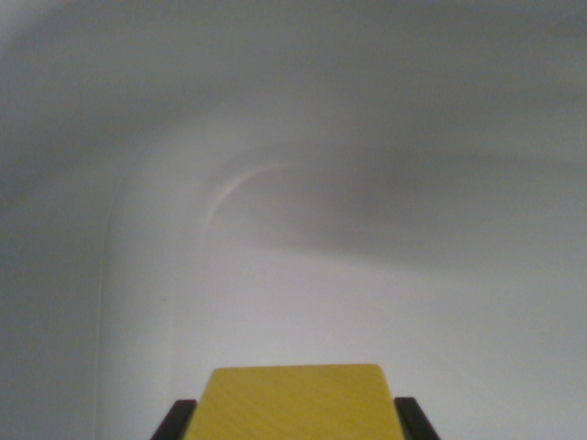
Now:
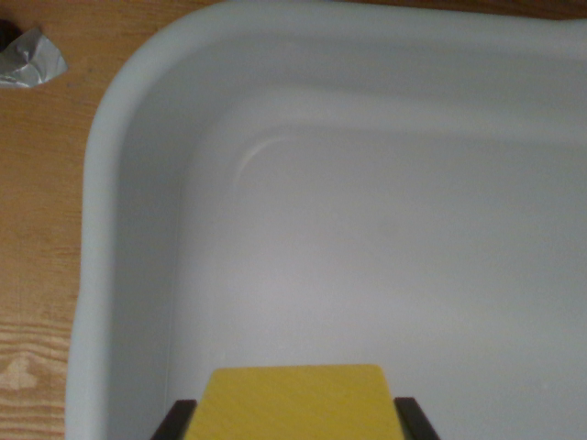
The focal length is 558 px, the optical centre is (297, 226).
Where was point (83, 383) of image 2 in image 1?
out of view
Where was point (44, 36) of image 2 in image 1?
out of view
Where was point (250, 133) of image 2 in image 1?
[224, 156]
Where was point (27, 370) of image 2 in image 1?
out of view
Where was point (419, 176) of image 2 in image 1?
[501, 226]
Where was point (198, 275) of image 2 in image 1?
[141, 384]
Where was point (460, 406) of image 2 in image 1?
out of view
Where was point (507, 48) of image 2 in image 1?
out of view
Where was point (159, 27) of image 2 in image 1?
out of view
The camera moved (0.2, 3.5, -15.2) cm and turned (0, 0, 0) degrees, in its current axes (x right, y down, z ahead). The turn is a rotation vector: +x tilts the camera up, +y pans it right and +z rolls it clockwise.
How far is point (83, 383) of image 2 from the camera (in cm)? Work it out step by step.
Match in image 1: out of view, so can't triangulate
Estimated depth: about 29.1 cm
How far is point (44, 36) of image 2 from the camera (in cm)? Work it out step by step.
Match in image 1: out of view, so can't triangulate
Estimated depth: about 38.7 cm
